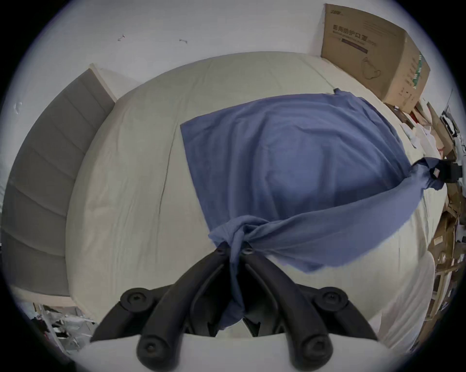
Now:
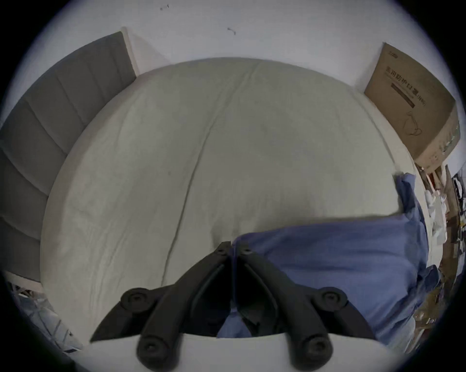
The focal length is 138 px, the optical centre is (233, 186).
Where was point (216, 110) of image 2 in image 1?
[180, 109]
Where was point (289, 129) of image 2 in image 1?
[232, 105]
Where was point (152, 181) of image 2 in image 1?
[147, 164]
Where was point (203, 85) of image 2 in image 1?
[169, 94]
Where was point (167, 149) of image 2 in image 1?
[153, 143]
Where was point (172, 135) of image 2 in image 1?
[154, 134]
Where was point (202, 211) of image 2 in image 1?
[179, 169]
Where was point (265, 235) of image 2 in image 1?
[218, 171]
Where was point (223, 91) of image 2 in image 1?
[184, 94]
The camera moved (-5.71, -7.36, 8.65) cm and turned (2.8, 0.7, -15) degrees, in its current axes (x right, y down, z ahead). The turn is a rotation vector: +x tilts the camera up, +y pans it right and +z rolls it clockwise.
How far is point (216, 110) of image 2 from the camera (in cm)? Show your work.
Same point in image 1: (180, 109)
Lens distortion: too large to triangulate
Depth by eye ~ 24.6 cm
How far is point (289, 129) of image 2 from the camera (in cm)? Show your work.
Same point in image 1: (232, 105)
Lens distortion: too large to triangulate
Depth by eye ~ 22.1 cm
